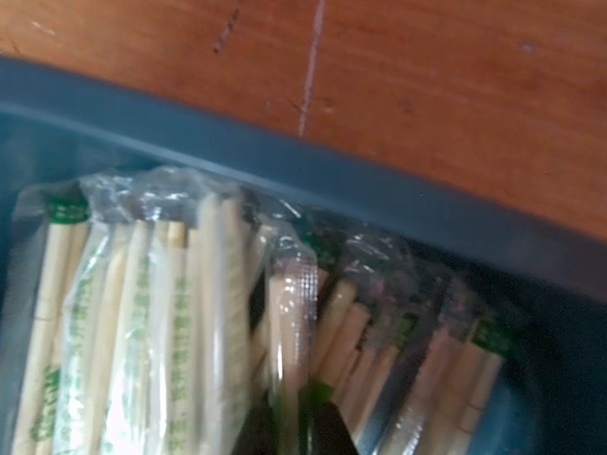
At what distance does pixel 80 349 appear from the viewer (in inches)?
3.72

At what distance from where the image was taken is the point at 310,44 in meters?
0.100

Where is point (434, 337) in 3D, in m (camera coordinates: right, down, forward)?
(0.032, 0.025, 0.097)

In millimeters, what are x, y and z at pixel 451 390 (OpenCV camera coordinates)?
(36, 37, 97)

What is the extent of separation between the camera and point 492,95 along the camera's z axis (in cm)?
10.0

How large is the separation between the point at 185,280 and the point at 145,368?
2.3 centimetres

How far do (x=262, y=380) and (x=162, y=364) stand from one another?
24mm

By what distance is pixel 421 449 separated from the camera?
0.324ft

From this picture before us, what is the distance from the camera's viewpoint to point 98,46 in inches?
4.01

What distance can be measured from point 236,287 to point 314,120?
0.151 ft

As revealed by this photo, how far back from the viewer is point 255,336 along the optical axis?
93mm

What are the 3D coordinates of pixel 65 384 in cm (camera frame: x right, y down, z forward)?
(-5.9, 3.6, 9.5)

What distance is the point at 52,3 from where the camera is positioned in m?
0.101

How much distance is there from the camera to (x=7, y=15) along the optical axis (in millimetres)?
102

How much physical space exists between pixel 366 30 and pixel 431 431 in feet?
0.317

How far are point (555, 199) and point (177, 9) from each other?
0.112m

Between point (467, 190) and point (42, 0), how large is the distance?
126 millimetres

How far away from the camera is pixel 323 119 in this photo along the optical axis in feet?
0.336
